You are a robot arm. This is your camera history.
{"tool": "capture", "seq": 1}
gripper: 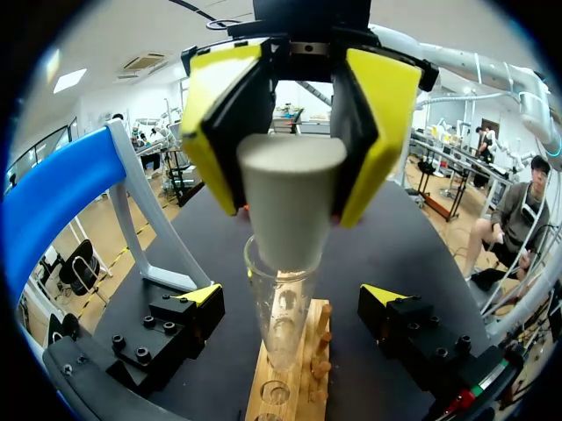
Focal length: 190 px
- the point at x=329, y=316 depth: 18 cm
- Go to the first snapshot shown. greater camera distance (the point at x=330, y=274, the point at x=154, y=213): The point at x=330, y=274
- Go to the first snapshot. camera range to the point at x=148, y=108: 329 cm
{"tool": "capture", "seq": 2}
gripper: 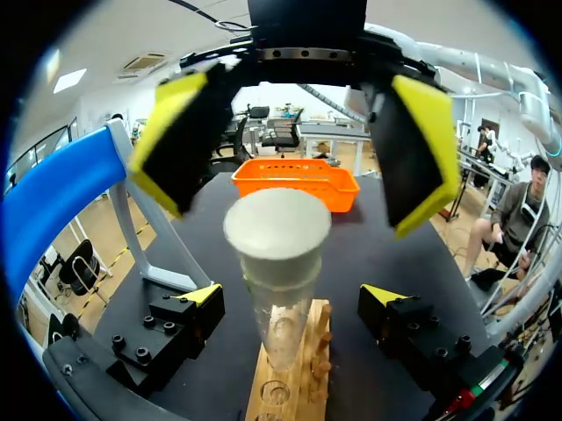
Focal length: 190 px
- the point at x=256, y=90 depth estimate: 412 cm
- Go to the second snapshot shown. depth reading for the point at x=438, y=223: 167 cm
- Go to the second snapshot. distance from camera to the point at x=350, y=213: 44 cm
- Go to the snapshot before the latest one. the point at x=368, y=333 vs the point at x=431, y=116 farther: The point at x=431, y=116
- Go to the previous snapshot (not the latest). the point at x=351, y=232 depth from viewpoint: 38 cm
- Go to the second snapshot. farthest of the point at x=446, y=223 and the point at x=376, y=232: The point at x=446, y=223
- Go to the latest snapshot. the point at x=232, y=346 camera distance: 19 cm
